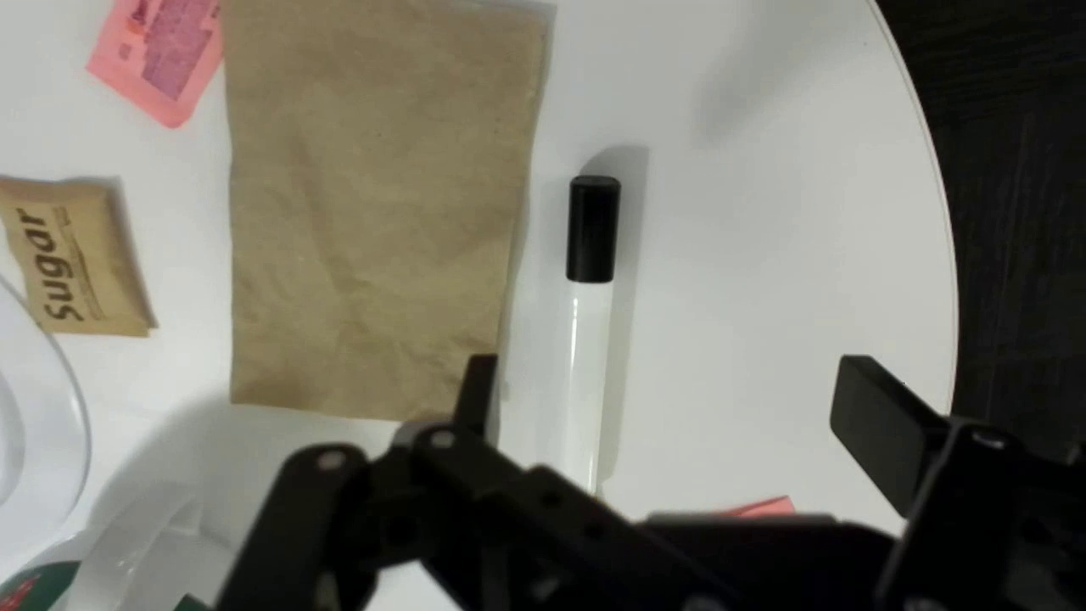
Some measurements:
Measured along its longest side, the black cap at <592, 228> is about 3.7 cm.
